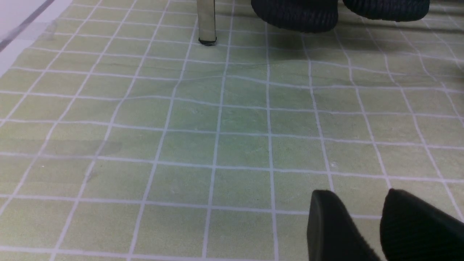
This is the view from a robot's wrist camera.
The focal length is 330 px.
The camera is 210 mm above the table.
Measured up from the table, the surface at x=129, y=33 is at 0 mm.
